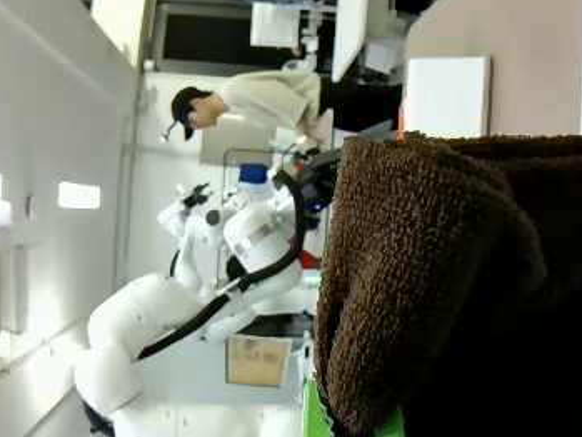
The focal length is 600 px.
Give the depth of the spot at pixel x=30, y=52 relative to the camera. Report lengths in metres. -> Close to 3.501 metres.
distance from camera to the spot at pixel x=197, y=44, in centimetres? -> That's 669.6 centimetres.
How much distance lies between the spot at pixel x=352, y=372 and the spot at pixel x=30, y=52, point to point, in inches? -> Best guess: 154.1 inches.
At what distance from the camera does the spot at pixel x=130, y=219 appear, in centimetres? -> It's roughly 619.5 centimetres from the lens.
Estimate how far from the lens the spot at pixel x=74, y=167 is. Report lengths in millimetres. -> 4584 millimetres or so.
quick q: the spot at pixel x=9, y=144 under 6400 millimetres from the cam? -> Yes
